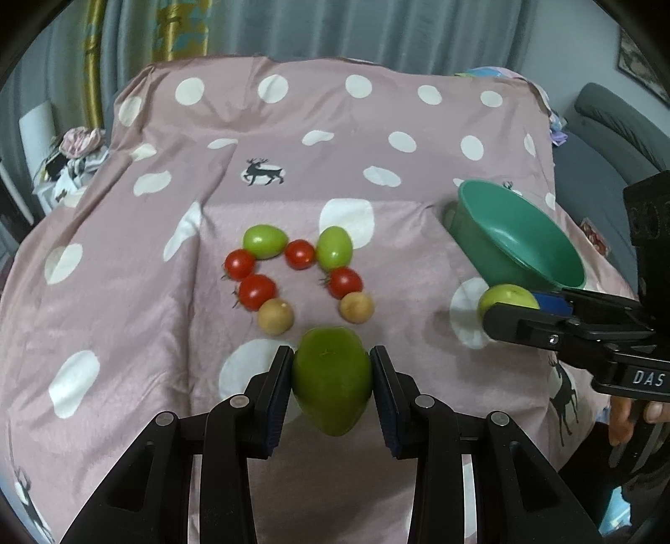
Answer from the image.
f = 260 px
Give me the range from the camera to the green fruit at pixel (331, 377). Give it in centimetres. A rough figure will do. 10
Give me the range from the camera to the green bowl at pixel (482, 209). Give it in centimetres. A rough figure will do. 33
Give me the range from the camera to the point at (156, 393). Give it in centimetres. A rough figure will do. 12
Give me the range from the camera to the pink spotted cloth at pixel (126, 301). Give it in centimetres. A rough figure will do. 19
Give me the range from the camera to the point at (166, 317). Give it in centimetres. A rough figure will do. 16
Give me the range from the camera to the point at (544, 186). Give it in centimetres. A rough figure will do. 51
